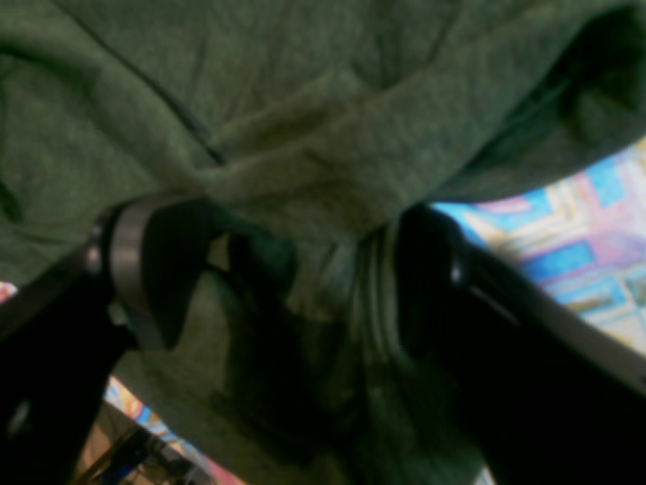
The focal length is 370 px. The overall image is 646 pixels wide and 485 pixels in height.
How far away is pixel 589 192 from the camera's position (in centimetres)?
8.3

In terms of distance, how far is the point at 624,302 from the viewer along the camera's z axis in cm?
8.4

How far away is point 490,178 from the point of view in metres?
0.086

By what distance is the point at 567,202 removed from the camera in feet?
0.276

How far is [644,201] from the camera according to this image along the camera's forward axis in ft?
0.269

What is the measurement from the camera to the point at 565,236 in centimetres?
8.5
